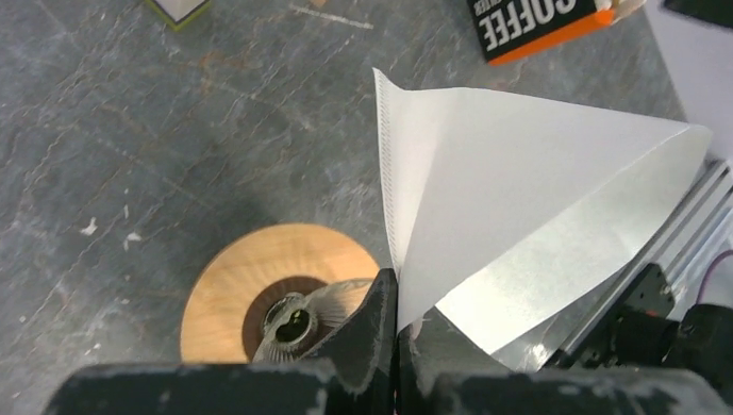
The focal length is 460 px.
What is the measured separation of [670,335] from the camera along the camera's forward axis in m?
0.43

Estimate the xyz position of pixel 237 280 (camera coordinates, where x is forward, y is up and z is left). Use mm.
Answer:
(248, -39, 67)

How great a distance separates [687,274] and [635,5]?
1.318 feet

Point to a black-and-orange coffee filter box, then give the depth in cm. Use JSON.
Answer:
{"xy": [542, 0], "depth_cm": 34.9}

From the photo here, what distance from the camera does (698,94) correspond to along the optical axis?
57.2 centimetres

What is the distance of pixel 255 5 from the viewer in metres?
0.35

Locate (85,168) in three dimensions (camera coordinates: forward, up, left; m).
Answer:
(0.304, 0.024, 0.176)

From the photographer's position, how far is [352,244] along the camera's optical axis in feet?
0.90

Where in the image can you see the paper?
(510, 209)

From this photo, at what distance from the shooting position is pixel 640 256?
1.719ft

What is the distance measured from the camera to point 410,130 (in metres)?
0.15

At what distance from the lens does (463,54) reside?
42.1 centimetres

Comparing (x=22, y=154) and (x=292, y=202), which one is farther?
(x=292, y=202)

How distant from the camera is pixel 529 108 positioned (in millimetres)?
131

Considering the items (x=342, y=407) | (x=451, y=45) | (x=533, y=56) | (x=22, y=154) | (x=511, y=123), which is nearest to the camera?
(x=342, y=407)

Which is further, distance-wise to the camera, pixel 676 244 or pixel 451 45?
pixel 676 244

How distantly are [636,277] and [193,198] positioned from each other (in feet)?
1.60

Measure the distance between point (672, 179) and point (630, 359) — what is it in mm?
417

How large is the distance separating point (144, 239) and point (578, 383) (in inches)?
12.92
